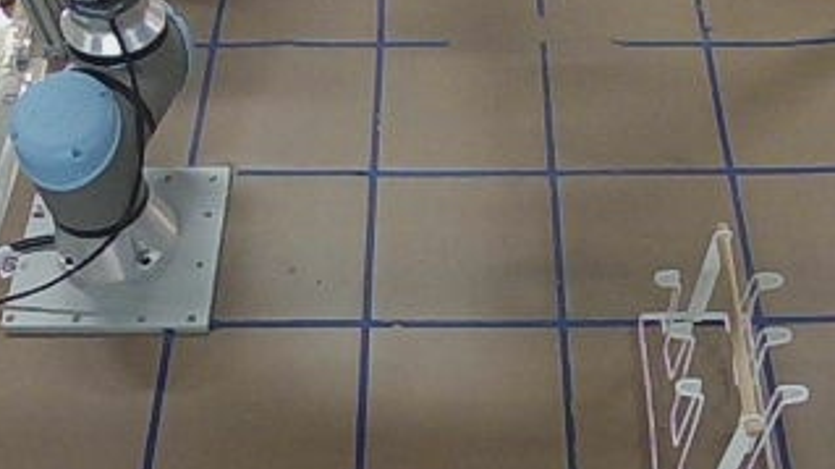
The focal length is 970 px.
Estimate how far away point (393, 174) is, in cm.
130.2
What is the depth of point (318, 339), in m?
1.175
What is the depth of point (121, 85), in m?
1.074
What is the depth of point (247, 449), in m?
1.102
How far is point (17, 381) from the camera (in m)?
1.148
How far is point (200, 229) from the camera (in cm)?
124.2
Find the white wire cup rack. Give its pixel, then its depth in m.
(710, 415), 1.114 m
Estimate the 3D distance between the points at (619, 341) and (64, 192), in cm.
65.3
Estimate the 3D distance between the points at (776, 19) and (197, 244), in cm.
91.2
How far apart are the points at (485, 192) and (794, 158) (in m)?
0.422
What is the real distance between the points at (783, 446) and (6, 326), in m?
0.936
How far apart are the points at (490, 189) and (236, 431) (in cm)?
46.4
